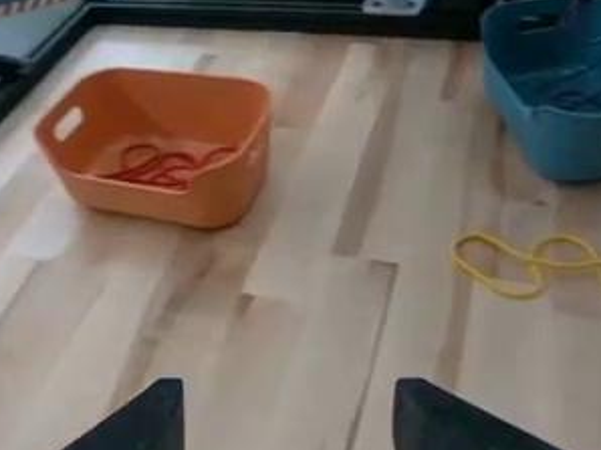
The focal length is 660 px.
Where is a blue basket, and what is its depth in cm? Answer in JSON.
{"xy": [599, 89], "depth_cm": 48.1}
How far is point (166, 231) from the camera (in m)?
0.447
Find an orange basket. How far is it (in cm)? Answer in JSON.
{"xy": [152, 136], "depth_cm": 50.9}
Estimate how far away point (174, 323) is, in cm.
39.0
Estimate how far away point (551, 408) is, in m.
0.322
